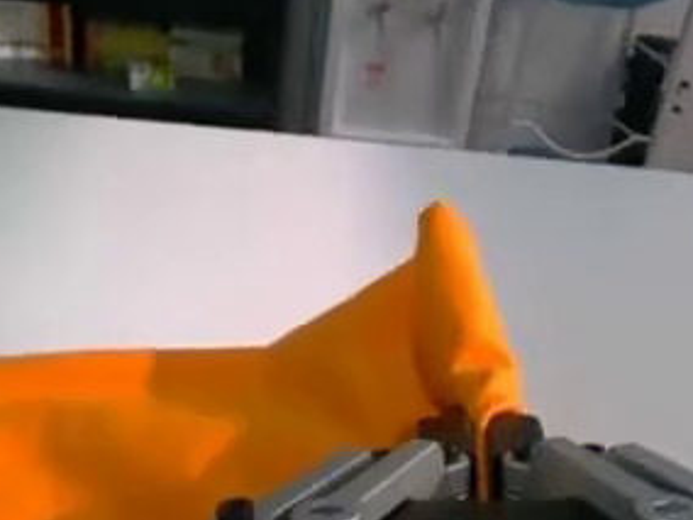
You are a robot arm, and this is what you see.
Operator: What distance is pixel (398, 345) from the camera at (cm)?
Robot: 26.7 cm
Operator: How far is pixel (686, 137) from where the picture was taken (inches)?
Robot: 81.3 in
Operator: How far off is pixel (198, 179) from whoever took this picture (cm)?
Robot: 50.7 cm
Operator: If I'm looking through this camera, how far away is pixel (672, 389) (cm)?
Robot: 36.9 cm
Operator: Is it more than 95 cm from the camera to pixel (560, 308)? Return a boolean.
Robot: false
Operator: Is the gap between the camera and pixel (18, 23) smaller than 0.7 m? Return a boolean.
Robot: false
